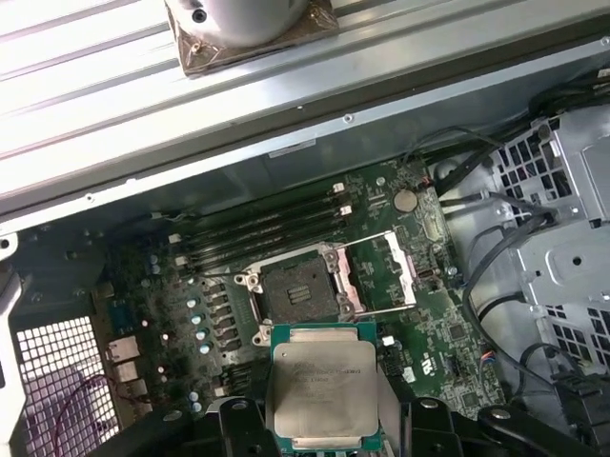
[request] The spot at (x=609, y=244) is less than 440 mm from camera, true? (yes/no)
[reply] Yes.
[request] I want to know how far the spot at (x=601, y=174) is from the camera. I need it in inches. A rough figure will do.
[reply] 10 in or so.
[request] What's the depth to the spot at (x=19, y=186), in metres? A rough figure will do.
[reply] The spot at (x=19, y=186) sits about 0.37 m away.
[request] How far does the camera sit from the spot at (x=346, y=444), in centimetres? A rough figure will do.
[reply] Depth: 15 cm.
